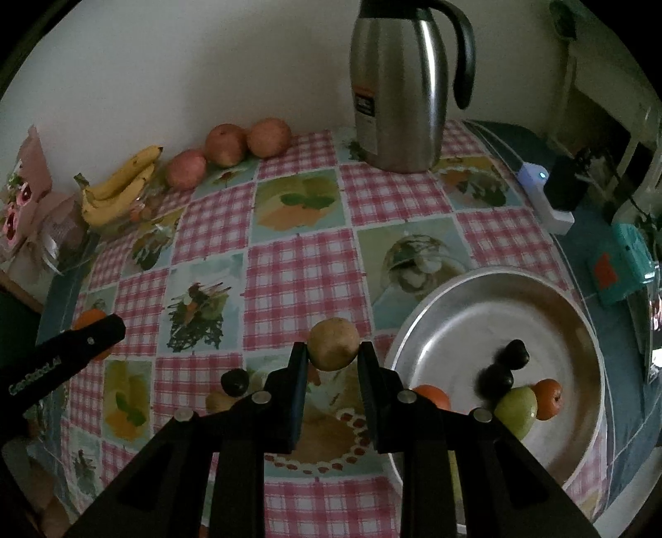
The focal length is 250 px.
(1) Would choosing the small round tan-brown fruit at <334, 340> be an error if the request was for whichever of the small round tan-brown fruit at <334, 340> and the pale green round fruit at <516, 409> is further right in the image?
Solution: yes
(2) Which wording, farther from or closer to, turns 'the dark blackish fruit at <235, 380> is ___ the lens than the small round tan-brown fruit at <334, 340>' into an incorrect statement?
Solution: closer to
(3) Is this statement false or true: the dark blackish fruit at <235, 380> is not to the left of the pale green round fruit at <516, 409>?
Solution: false
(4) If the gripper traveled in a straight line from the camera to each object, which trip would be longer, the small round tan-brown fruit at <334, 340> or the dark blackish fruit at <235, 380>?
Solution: the dark blackish fruit
